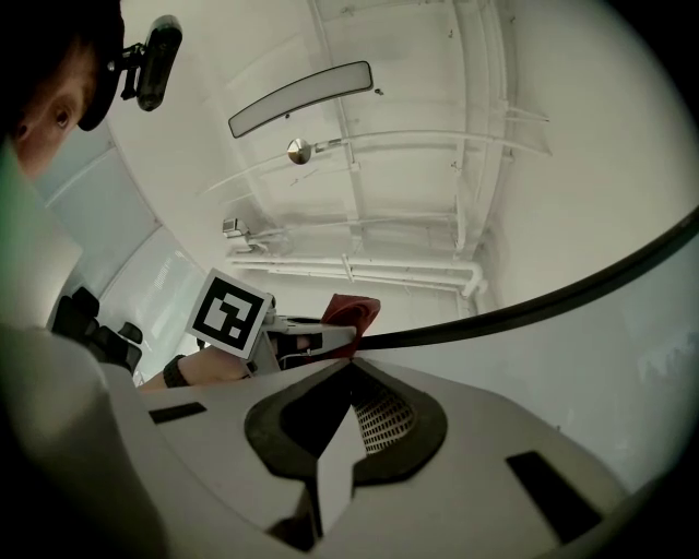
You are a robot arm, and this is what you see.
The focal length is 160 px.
| which farther pixel [334, 179] or pixel [486, 153] | pixel [334, 179] |
| pixel [406, 253] z-depth | 2.10 meters |
| distance camera to pixel [464, 185] | 1.45 meters |
| pixel [209, 326]/pixel [321, 140] closer to camera | pixel [209, 326] |
| range pixel [209, 326] to pixel [486, 153] | 1.98 meters |
| depth at pixel [455, 153] | 1.26 meters |
| pixel [455, 153] / pixel [321, 140] distance | 1.44 meters |
